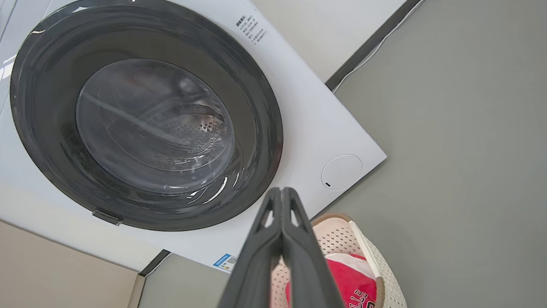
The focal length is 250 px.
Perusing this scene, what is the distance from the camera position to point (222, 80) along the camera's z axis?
1.363 ft

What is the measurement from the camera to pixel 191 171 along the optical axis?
1.822ft

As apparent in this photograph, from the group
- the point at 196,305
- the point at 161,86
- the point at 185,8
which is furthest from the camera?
the point at 196,305

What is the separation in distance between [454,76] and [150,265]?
152.3cm

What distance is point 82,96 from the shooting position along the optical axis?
1.416ft

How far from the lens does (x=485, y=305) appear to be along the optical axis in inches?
13.43

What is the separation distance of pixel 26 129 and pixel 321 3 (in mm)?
795

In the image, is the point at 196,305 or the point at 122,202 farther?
the point at 196,305

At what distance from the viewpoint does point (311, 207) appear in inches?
25.08

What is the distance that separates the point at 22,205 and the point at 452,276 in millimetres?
1401

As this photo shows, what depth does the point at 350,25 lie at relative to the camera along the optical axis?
0.808 meters

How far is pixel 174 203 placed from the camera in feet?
1.840

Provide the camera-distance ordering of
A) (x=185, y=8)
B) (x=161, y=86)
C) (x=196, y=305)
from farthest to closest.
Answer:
(x=196, y=305) → (x=161, y=86) → (x=185, y=8)

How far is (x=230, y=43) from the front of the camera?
1.232 ft

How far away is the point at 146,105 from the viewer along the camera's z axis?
1.538 feet

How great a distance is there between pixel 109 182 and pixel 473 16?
0.986m

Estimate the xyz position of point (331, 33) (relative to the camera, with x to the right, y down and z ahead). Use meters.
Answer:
(0.195, -0.401, 0.816)

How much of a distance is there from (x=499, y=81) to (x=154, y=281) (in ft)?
5.153

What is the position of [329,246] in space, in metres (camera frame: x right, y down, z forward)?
(0.119, 0.198, 0.522)

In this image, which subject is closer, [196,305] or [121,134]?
[121,134]

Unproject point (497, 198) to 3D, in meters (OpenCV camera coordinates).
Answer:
(0.380, 0.076, 0.398)

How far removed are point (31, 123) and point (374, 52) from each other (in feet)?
3.143

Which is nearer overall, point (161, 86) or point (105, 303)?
point (161, 86)
